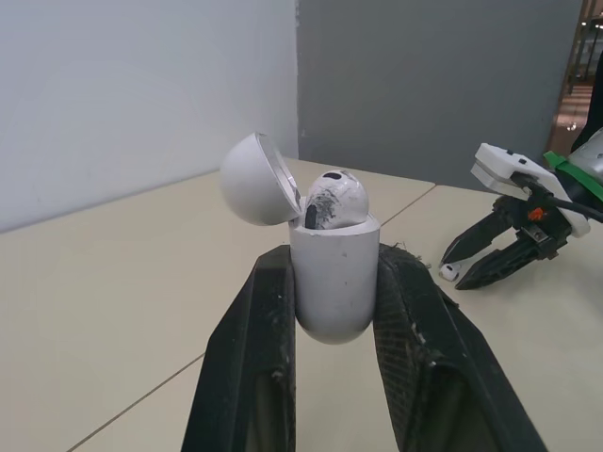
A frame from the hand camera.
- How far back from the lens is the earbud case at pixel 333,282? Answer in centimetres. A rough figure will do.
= 8
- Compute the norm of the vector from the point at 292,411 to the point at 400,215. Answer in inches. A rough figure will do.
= 18
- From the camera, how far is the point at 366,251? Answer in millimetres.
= 76
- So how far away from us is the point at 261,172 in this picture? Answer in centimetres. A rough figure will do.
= 7
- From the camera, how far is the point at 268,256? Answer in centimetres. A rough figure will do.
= 8
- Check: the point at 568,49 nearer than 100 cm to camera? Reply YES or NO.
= YES.
